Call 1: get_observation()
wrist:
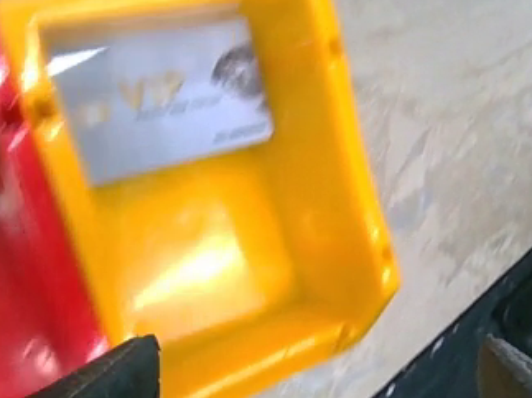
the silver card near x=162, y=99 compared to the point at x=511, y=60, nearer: the silver card near x=162, y=99
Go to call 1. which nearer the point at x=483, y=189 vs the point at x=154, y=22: the point at x=154, y=22
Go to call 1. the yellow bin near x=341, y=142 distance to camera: 10 inches
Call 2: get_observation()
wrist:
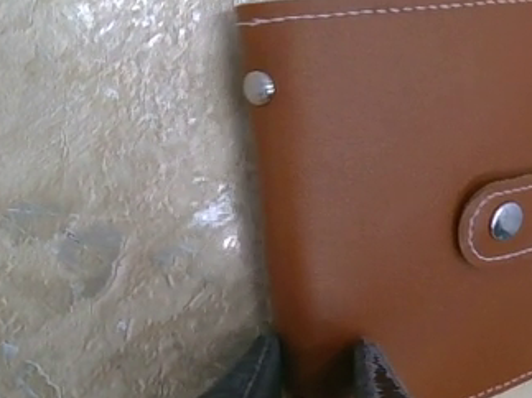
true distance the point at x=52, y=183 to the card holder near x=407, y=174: 3 inches
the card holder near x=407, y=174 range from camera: 5 inches
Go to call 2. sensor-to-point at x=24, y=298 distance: 5 inches
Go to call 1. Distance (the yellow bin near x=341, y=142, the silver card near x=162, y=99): 3 inches
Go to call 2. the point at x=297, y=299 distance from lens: 5 inches
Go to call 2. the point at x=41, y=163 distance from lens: 5 inches
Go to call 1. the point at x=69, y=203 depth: 8 inches
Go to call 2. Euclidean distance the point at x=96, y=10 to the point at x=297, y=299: 3 inches
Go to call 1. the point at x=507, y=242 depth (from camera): 16 inches
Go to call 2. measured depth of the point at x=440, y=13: 5 inches
